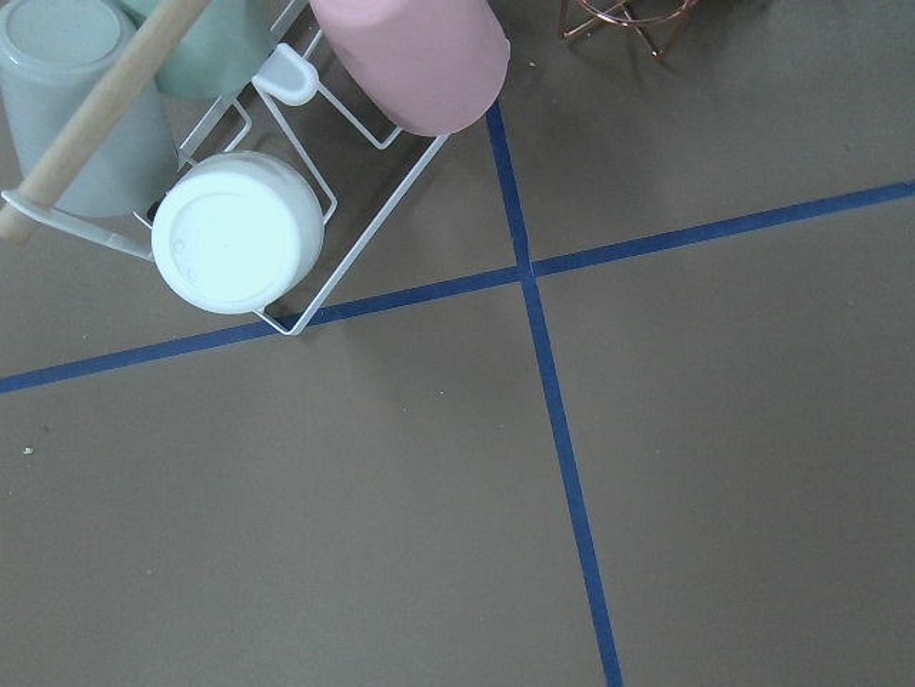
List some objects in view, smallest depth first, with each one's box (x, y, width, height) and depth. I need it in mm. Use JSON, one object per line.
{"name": "white wire dish rack", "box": [1, 0, 446, 336], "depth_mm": 261}
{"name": "white cup", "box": [152, 152, 173, 161], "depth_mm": 262}
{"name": "white cup", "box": [0, 0, 179, 218], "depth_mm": 266}
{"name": "pink cup", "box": [310, 0, 199, 136], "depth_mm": 299}
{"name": "green cup", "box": [116, 0, 158, 99], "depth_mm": 308}

